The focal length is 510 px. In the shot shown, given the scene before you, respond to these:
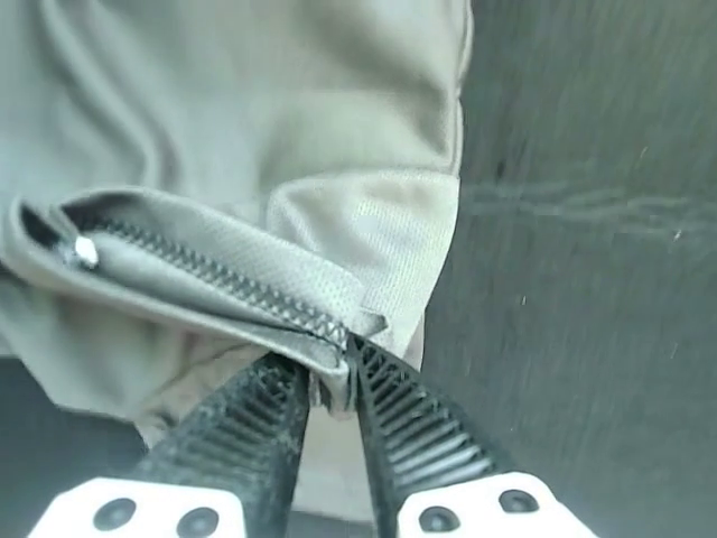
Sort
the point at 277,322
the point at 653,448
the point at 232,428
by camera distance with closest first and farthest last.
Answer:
1. the point at 232,428
2. the point at 277,322
3. the point at 653,448

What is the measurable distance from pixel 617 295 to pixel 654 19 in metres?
0.112

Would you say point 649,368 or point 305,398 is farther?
point 649,368

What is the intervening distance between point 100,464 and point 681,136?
0.964 ft

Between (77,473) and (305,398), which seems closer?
(305,398)

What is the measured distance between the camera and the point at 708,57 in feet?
0.663

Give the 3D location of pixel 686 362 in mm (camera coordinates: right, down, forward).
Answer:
(151, 45, 231)

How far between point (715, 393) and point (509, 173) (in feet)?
0.472

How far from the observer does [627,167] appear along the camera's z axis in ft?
0.693

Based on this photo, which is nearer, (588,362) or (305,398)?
(305,398)

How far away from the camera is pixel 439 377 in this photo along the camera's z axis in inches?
9.14

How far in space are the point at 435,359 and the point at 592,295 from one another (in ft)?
0.242

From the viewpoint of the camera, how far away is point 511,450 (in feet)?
0.794

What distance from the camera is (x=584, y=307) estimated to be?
0.225 metres

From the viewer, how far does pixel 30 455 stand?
23.8cm

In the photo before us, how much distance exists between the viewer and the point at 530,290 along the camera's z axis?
0.223 metres

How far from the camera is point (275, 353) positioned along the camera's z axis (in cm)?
11.9

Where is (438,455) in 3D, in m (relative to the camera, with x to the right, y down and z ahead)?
(0.015, 0.033, 0.088)

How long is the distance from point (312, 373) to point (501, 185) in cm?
13.2

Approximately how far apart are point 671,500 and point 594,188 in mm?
161

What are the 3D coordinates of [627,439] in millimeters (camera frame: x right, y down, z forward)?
(129, 84, 240)

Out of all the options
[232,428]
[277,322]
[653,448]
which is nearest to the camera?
[232,428]

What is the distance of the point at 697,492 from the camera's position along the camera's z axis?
0.247 m
